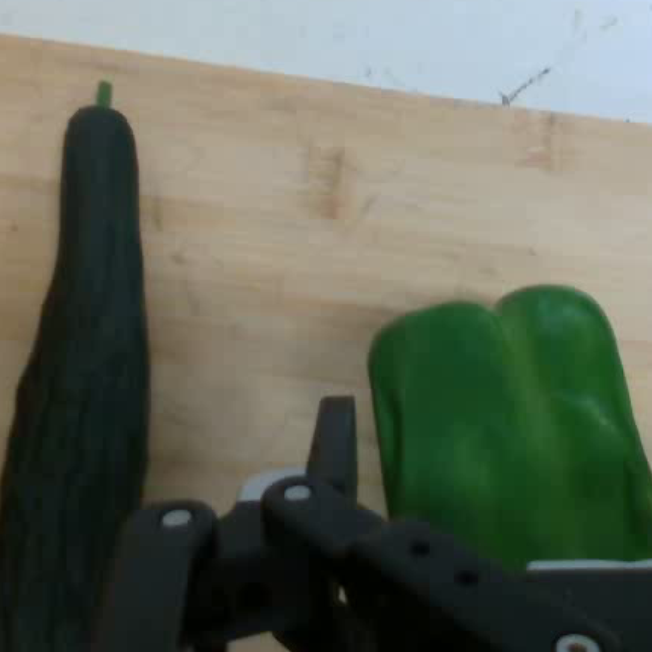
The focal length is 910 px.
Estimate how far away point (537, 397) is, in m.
0.21
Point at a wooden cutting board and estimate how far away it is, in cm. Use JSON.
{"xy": [377, 241], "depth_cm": 27.3}
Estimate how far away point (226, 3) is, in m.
0.29
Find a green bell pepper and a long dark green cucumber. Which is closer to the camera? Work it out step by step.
Green bell pepper: at (519, 422), depth ≈ 20.6 cm
Long dark green cucumber: at (73, 406), depth ≈ 23.1 cm
Compare the depths: 20.6 < 23.1
Closer: green bell pepper
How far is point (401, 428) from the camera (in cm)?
20.9
